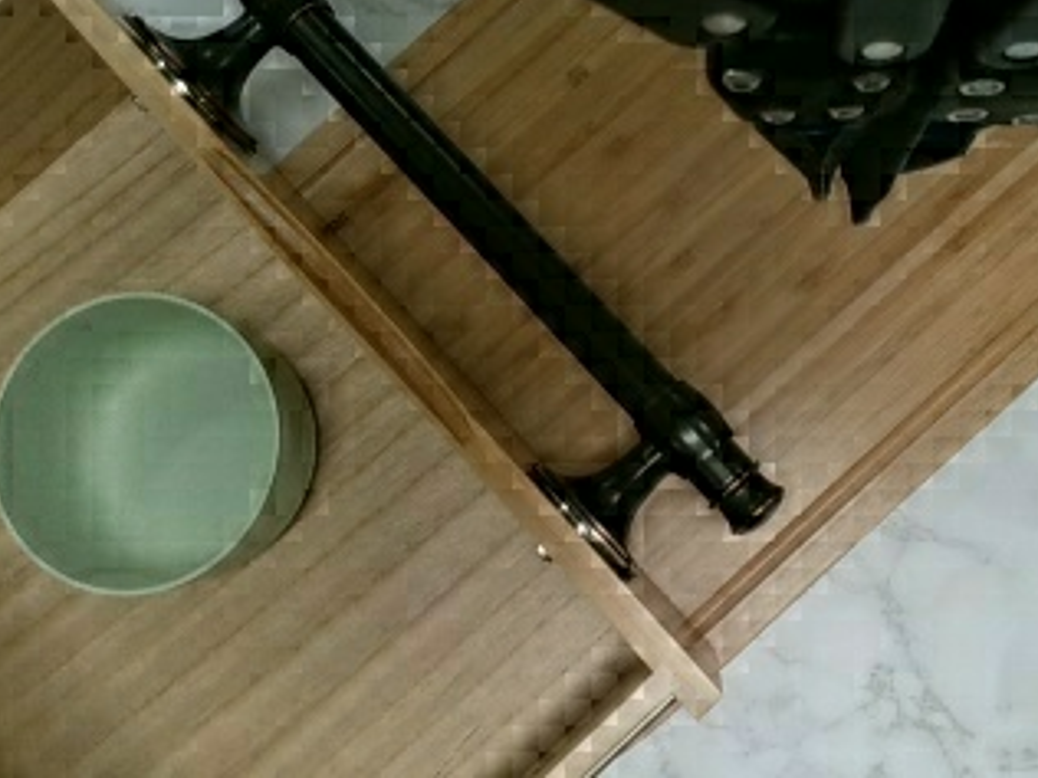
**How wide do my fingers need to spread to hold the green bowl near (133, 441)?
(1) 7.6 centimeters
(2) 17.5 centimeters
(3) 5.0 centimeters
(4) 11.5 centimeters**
4

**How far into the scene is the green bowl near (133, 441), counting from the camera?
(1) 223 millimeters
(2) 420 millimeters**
2

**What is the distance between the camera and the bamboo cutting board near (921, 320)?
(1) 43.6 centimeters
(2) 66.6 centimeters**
1

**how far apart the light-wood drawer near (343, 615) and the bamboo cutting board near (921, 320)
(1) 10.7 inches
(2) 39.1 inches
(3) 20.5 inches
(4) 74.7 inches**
1

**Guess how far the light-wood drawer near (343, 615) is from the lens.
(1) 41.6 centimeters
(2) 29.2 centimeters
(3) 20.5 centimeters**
1

